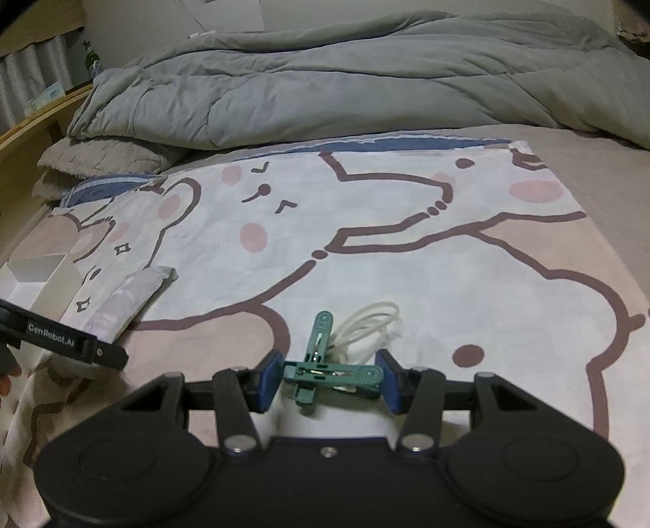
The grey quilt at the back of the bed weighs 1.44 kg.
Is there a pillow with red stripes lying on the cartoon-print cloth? No, there isn't.
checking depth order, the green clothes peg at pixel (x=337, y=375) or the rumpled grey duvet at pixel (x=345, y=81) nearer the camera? the green clothes peg
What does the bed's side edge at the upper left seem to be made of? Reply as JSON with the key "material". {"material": "wood"}
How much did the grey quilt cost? Can't tell from the photo.
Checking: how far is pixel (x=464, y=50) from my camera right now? about 422 mm
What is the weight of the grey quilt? 1.44 kg
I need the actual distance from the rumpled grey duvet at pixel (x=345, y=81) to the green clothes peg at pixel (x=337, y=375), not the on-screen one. about 545 mm
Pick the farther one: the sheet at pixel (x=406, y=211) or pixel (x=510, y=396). the sheet at pixel (x=406, y=211)
